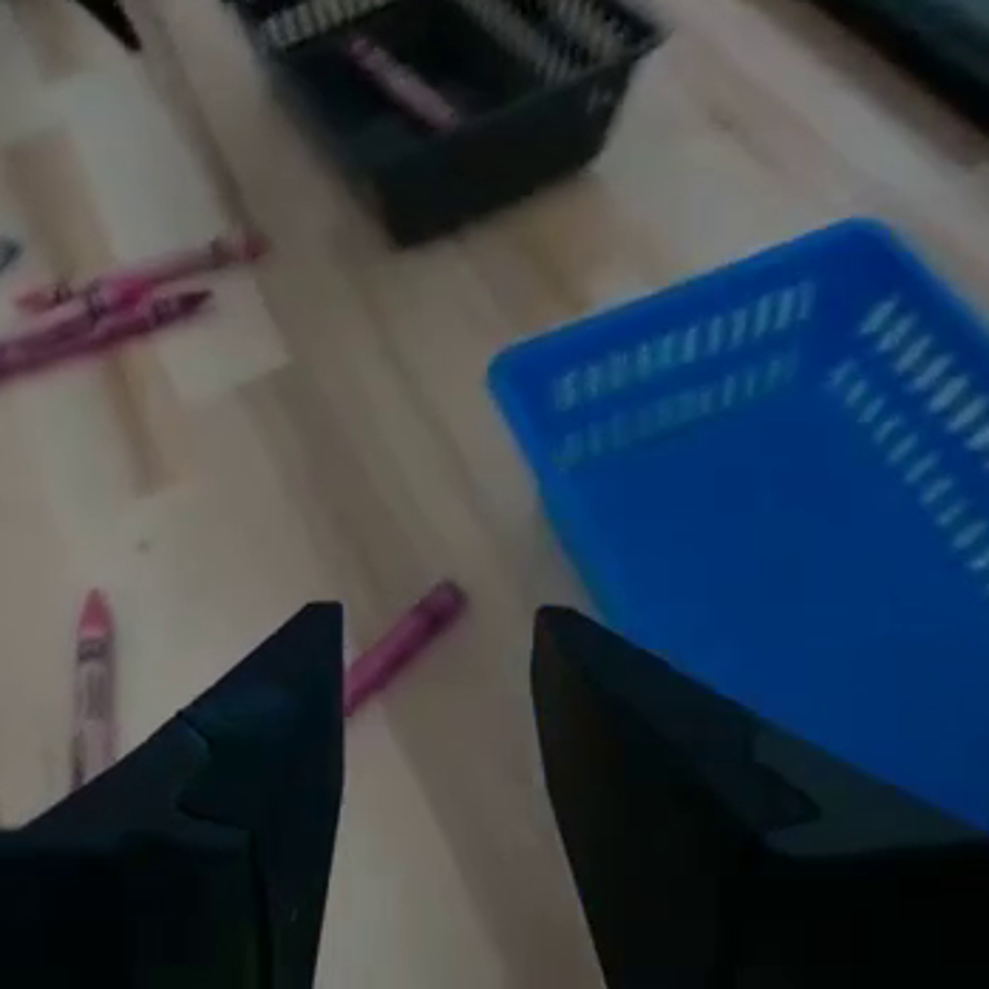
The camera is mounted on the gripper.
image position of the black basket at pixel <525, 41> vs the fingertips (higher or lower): higher
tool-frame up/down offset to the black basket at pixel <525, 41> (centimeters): up by 9.2
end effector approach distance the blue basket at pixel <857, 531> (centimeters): 13.7
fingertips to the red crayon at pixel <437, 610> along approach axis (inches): 5.2
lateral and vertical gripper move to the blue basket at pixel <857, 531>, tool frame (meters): right by 0.126; down by 0.045
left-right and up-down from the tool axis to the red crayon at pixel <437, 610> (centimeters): right by 1.1; down by 6.7
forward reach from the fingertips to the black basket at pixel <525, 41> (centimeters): 30.1
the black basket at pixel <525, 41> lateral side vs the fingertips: right
